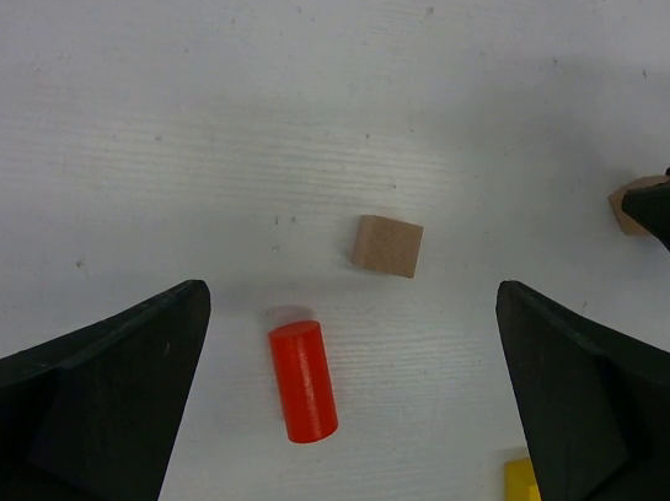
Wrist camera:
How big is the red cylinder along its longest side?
0.054 meters
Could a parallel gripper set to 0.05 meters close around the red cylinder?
yep
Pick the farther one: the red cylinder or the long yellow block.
the long yellow block
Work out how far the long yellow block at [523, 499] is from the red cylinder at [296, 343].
0.148 meters
